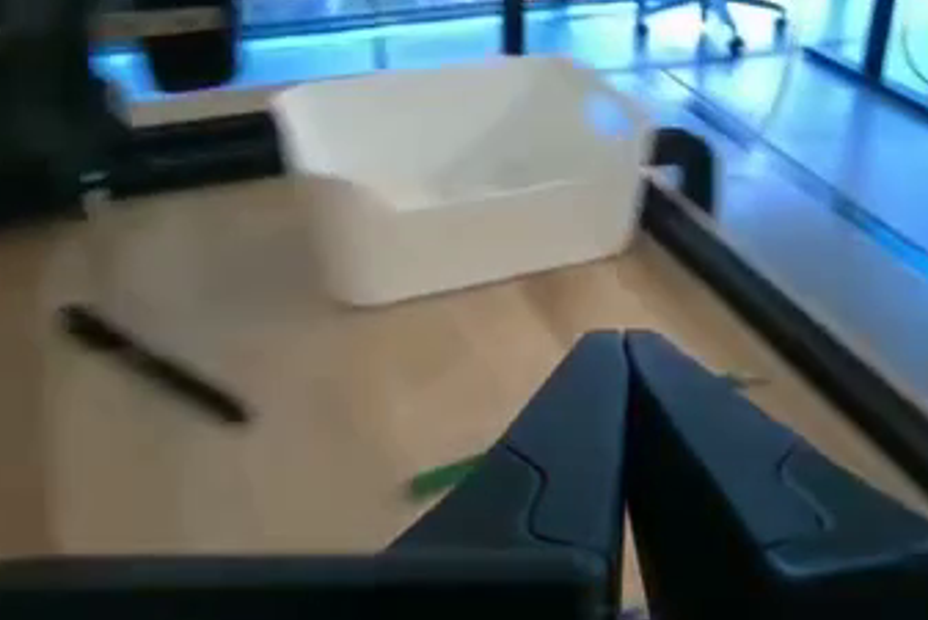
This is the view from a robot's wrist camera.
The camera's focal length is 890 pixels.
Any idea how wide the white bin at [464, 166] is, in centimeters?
19.1
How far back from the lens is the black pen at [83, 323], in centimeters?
44.6
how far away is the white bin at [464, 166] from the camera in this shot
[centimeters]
62.0
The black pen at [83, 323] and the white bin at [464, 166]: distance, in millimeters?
262
